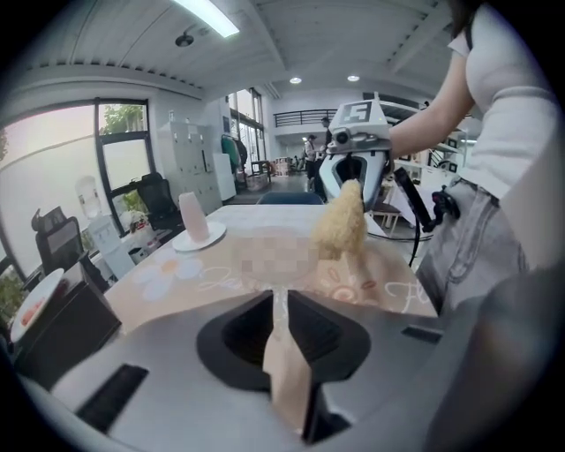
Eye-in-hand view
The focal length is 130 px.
estimated depth of the surface at 381,245: 10 inches.
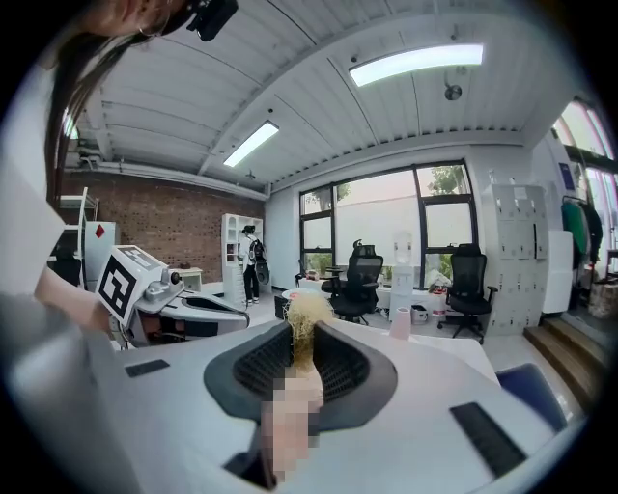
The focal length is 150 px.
estimated depth of the surface at 365,321: 66 inches.
